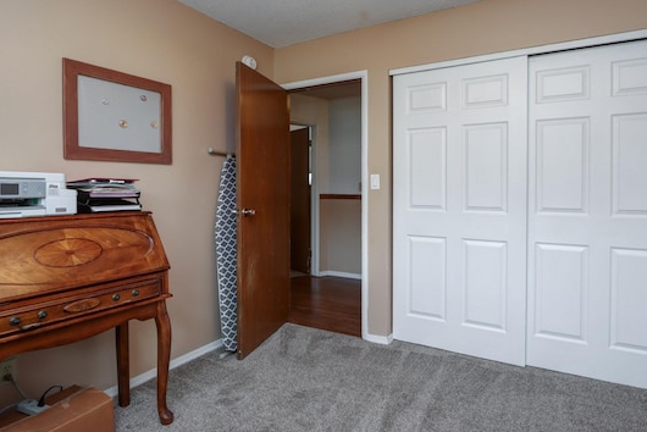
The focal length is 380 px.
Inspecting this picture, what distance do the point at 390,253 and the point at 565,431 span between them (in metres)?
1.43

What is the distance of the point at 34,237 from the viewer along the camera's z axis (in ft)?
4.96

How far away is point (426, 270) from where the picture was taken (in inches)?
106

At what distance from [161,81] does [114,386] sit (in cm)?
181

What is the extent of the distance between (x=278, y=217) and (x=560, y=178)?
201 cm

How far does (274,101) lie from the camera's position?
9.65 feet

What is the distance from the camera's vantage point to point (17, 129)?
5.88ft

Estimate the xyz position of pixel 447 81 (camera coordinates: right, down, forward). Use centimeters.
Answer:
(86, -93, 251)

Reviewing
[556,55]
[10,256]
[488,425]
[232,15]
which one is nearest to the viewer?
[10,256]

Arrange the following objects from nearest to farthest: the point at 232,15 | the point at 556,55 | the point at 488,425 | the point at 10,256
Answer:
1. the point at 10,256
2. the point at 488,425
3. the point at 556,55
4. the point at 232,15

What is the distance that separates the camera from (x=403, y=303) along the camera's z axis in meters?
2.80

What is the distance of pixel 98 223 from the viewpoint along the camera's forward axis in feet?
5.64

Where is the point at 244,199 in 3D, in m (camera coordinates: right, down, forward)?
(-0.53, -0.11, 2.58)

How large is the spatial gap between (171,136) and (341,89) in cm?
242

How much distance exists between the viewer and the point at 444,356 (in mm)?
2555

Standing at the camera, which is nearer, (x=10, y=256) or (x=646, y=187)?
(x=10, y=256)

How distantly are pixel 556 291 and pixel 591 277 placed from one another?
21 centimetres

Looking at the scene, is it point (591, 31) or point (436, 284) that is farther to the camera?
point (436, 284)

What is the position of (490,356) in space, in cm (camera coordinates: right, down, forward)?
(111, 94, 249)

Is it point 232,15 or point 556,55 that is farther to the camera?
point 232,15

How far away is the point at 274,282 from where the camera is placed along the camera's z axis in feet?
9.87

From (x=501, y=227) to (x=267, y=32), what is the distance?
7.35ft

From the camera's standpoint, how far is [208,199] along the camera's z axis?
272 centimetres
